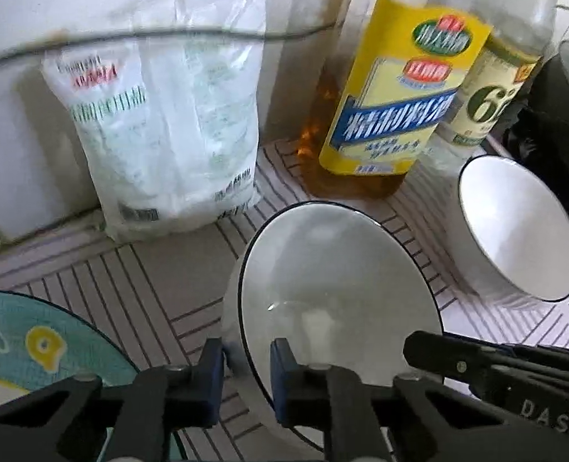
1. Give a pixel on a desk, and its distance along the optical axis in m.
column 140, row 270, 0.245 meters
